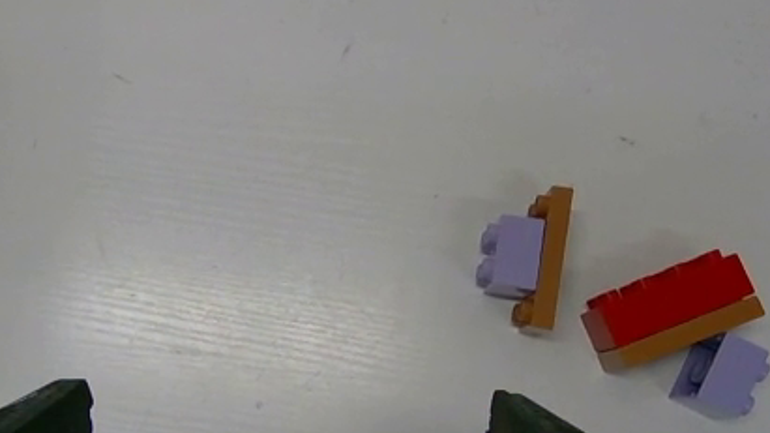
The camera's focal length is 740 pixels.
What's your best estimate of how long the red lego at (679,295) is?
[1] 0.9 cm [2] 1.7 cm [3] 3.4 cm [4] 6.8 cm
4

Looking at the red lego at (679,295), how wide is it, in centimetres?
2.3 cm.

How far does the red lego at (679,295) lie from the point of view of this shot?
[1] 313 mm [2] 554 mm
1

